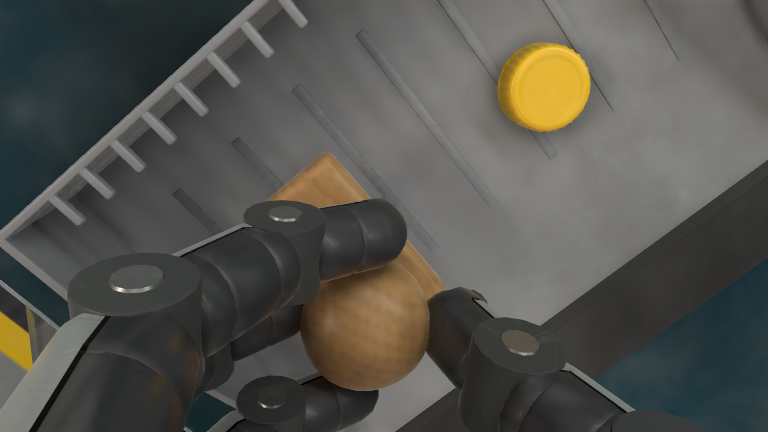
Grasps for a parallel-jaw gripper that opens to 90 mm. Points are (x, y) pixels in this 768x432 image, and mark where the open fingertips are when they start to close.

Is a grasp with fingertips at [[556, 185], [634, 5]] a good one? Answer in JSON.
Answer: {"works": false, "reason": "slips"}

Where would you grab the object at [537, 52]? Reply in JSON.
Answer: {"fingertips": [[518, 154], [562, 13]]}

